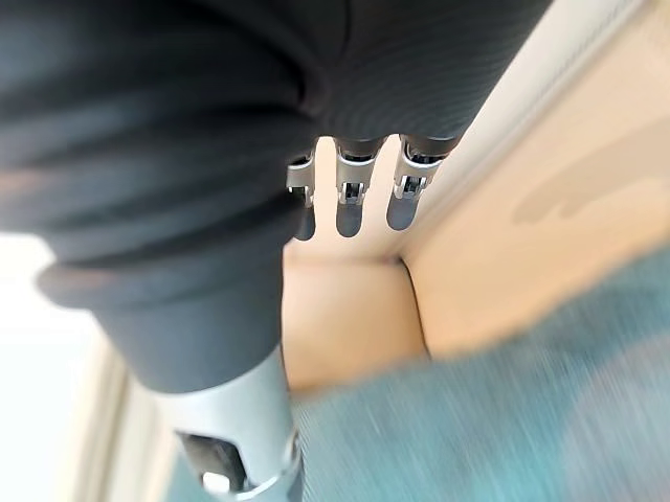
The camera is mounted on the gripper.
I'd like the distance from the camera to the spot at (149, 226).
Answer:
4.9 cm
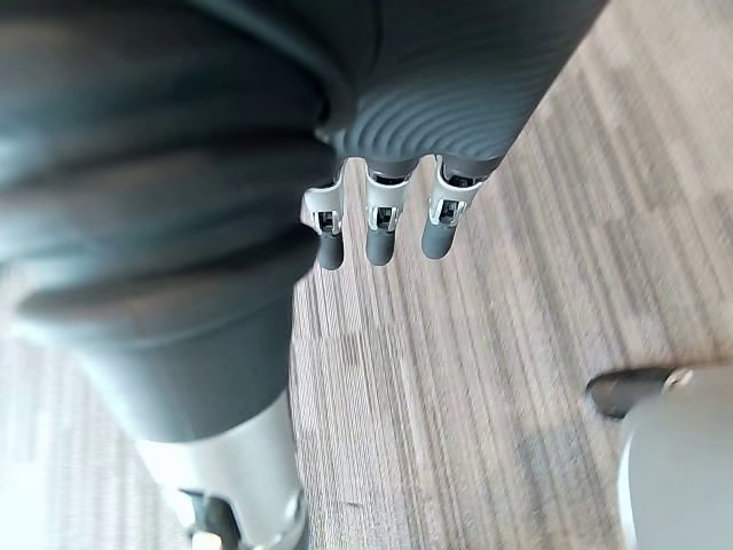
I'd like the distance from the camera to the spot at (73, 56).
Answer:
3.7 cm
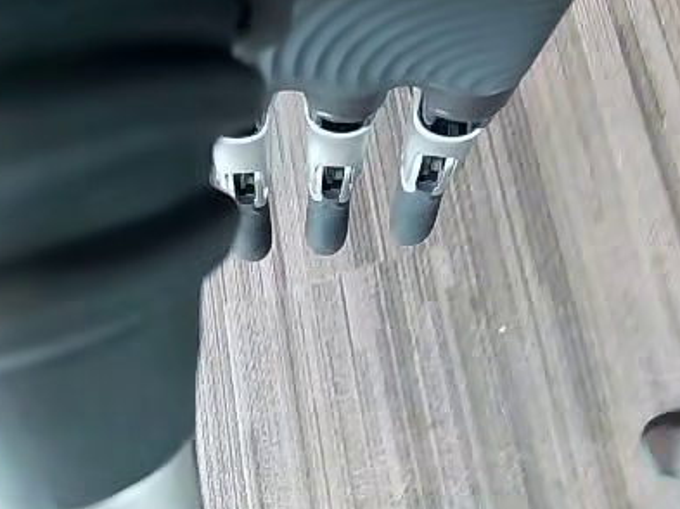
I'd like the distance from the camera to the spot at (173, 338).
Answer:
6.1 cm
